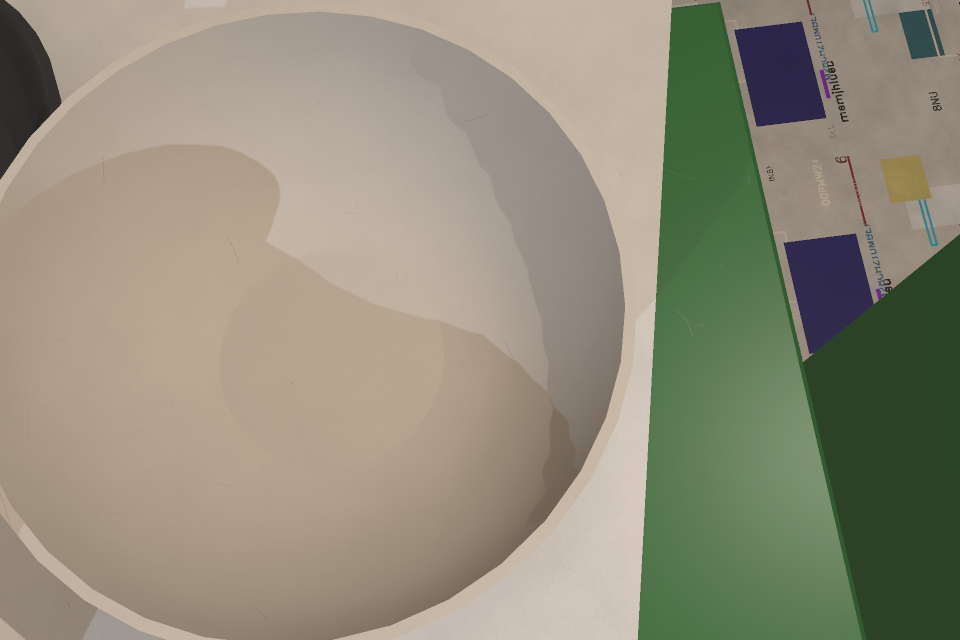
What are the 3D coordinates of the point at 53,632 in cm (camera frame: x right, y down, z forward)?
(-12.5, 9.2, 29.2)

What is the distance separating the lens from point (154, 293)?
30.6cm

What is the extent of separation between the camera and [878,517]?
2.886ft

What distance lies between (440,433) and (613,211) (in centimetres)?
8.9

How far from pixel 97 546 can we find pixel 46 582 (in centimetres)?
5.7

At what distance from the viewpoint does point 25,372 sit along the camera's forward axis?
270mm

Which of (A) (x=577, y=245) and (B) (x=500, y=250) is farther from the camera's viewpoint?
(B) (x=500, y=250)

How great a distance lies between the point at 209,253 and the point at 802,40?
3.789 feet

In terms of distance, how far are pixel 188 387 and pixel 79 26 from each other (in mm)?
141

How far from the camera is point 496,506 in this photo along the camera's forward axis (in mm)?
271

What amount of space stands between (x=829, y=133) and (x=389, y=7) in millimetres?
1031

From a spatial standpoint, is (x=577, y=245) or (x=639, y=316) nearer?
(x=577, y=245)

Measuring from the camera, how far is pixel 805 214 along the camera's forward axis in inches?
48.31

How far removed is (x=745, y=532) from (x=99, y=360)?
0.648ft

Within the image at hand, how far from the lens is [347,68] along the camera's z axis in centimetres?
29.4

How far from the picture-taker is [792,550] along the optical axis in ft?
0.972

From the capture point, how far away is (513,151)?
0.289m

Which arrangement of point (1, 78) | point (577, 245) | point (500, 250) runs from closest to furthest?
point (577, 245)
point (500, 250)
point (1, 78)

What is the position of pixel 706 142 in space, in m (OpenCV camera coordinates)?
(0.076, -0.059, 0.334)

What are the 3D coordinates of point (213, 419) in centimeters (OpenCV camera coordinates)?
(-8.1, 3.0, 30.4)

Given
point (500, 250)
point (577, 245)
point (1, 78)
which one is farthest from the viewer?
point (1, 78)

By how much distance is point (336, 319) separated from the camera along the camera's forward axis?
31.4 cm
